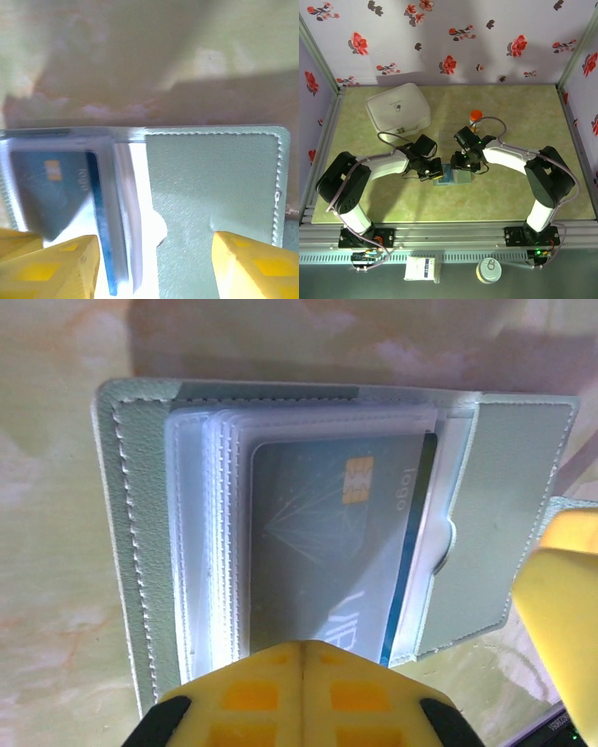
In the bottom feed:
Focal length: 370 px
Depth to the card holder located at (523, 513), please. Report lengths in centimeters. 14.5 cm
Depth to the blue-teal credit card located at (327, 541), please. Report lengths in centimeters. 8.7 cm
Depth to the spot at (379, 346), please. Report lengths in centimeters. 9.1 cm
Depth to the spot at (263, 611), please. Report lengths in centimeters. 8.5 cm
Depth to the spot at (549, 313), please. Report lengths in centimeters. 12.0 cm
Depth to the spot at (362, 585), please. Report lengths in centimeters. 10.0 cm
